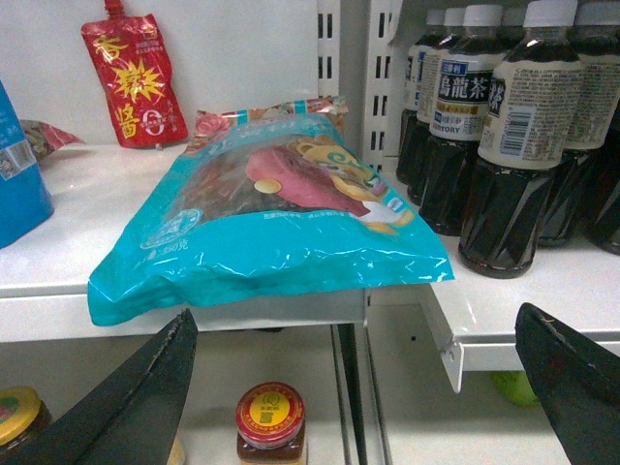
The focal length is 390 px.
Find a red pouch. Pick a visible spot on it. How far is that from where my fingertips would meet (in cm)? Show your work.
Where the fingertips would meet: pixel (352, 329), depth ≈ 10.0 cm
Red pouch: pixel (131, 82), depth ≈ 47.5 cm
Ahead = object depth - fingertip depth = 47.5 - 10.0 = 37.5 cm
Right of the fingertips ≈ -23.7 cm
Down from the fingertips ≈ -21.6 cm
Distance = √(ahead² + right² + down²) = √(37.5² + (-23.7)² + (-21.6)²) = 49.3 cm
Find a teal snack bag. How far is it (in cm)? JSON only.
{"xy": [272, 223], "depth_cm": 24.0}
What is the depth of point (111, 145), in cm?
52.1
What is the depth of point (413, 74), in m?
0.47
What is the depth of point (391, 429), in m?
0.48
